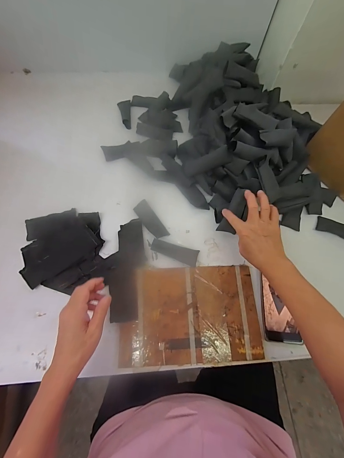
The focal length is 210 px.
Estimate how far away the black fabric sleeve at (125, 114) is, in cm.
61.2
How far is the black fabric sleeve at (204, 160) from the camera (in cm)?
48.2
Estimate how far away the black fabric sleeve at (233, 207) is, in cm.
46.4
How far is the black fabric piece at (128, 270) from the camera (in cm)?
44.7
